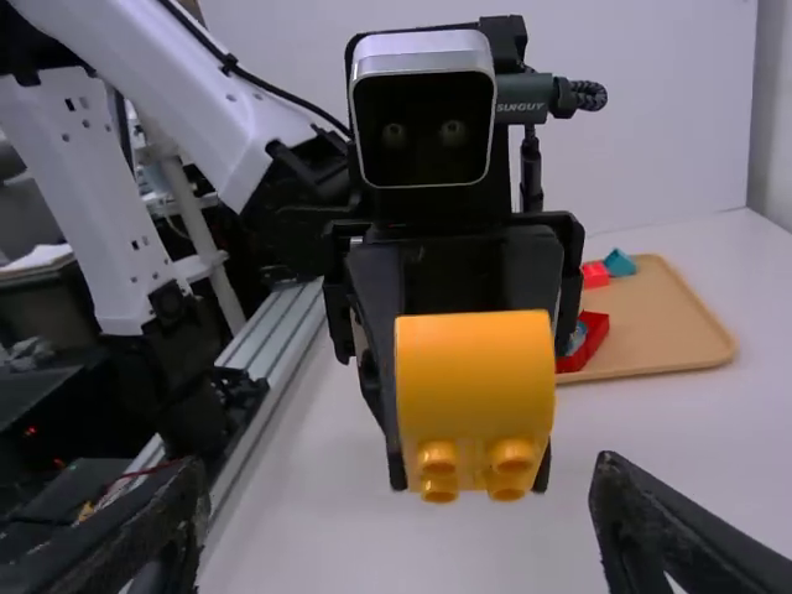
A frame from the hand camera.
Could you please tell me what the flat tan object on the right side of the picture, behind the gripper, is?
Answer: A tan tray
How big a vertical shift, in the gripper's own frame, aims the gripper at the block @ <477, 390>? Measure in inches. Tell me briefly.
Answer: Roughly 0.6 inches up.
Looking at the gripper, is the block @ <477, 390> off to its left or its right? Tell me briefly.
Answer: Right, that's it.
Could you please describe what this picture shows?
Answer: A robot arm with a black gripper holds a yellow-orange block above a white table, with a tan tray holding red and teal objects in the background.
